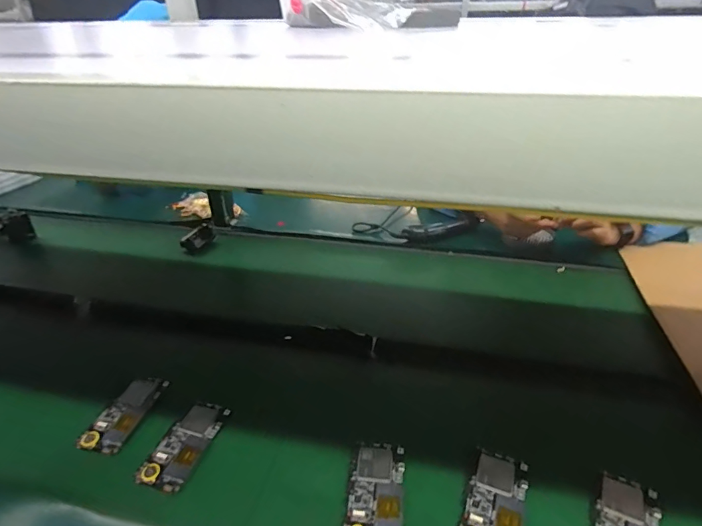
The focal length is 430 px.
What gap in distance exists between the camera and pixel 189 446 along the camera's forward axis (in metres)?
0.57

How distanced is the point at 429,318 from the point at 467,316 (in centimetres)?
6.7

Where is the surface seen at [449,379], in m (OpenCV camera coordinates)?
(0.153, 0.180, 0.665)

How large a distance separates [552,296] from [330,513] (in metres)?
0.57

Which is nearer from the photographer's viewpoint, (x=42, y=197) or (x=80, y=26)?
(x=80, y=26)

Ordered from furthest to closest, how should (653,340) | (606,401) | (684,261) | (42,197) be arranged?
(42,197) → (684,261) → (653,340) → (606,401)

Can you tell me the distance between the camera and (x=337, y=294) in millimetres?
824

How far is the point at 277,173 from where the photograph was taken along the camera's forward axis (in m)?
0.21

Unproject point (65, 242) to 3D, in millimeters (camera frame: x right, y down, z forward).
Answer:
(-720, -53, 1096)

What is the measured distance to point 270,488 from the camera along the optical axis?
52.8cm

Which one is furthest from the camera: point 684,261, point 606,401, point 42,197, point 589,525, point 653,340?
point 42,197

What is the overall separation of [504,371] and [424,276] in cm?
33.8

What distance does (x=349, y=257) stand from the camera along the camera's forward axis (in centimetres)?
100.3

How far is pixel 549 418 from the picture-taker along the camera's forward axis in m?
0.60

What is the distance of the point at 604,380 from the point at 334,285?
1.558 ft

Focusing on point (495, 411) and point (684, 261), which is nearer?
point (495, 411)

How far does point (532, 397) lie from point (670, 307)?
33.5cm

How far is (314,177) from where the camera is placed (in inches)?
8.10

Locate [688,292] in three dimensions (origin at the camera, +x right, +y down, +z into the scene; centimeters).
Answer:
(62.0, 5.3, 77.2)

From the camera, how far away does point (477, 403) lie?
0.64 metres

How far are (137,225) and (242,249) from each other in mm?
315

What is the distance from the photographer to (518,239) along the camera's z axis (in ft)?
3.08

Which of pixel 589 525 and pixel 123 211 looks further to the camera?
pixel 123 211
